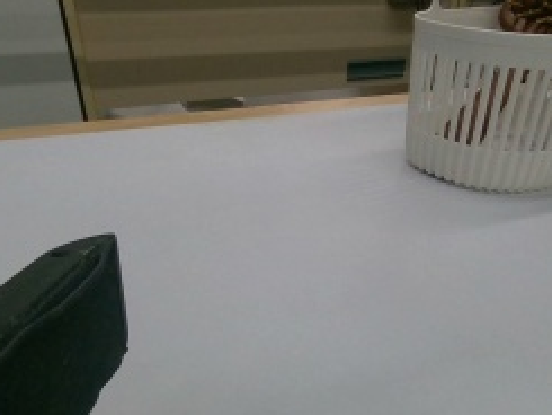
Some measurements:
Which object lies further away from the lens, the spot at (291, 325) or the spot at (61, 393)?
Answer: the spot at (291, 325)
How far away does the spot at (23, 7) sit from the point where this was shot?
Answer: 1222 mm
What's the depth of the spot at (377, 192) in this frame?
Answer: 319 mm
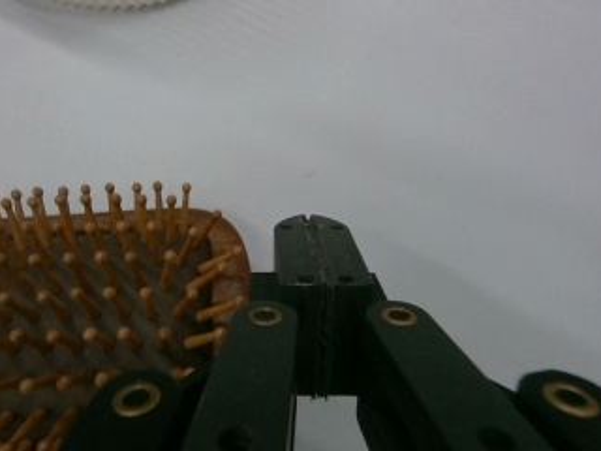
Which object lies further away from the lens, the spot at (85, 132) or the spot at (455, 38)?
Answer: the spot at (455, 38)
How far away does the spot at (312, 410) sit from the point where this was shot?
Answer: 121 mm
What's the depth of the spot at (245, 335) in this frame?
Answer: 65 mm
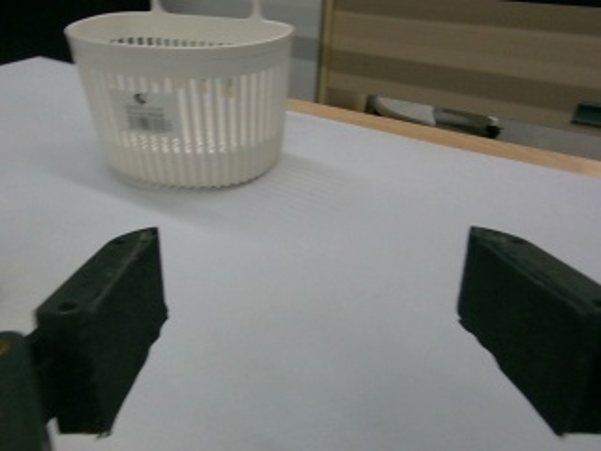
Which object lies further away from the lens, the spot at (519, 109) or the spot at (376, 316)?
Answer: the spot at (519, 109)
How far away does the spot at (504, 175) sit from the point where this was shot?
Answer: 341 mm
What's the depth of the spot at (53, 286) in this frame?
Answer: 209 mm
